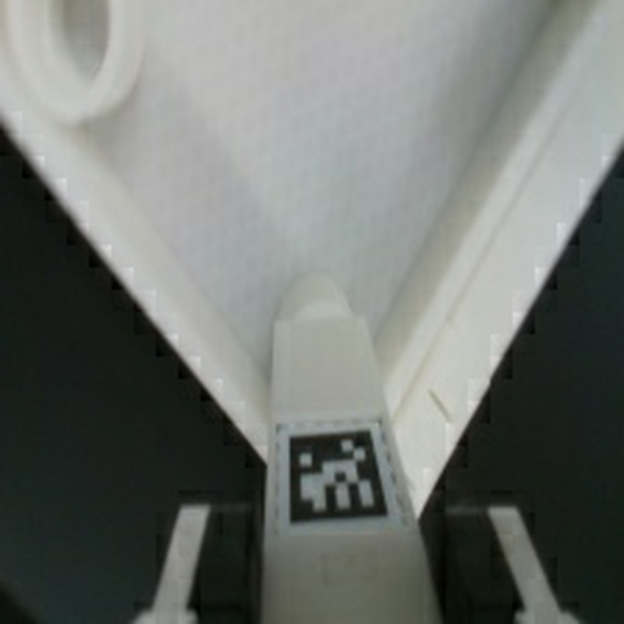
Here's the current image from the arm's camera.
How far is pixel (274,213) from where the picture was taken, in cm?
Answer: 17.0
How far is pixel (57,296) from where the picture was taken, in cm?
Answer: 16.9
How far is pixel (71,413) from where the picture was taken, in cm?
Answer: 17.7
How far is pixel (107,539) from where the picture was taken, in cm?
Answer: 18.7
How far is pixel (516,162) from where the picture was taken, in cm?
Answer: 15.0
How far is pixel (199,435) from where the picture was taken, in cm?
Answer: 18.3
